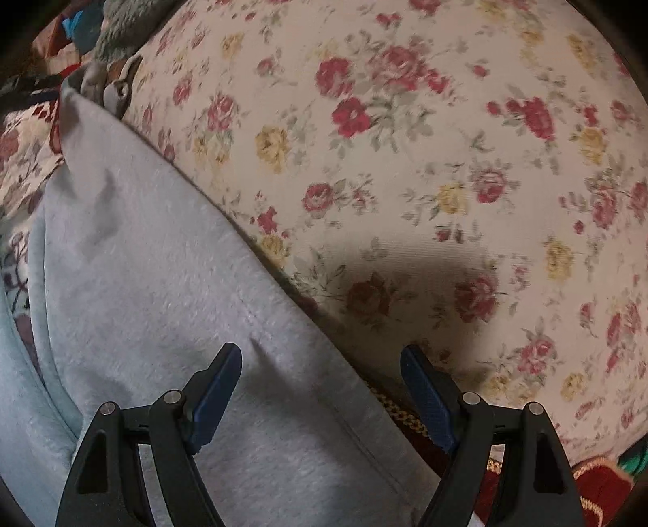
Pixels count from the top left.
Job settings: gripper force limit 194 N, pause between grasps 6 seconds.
[request] So how far away from us is the surface at (412, 119) in this picture?
[reply] It's roughly 0.095 metres from the lens.
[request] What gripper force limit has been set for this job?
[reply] The gripper force limit is 194 N.
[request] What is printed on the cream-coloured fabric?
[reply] It has a print of red, pink and yellow flowers with greyish-green leaves.
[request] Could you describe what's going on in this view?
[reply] Two black gripper fingers with dark blue pads reach in from the bottom edge, over a plain light grey cloth. A cream floral fabric fills much of the upper right, and more fabrics are bunched up at the left and lower right.
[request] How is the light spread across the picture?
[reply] Unevenly, with dark shadows
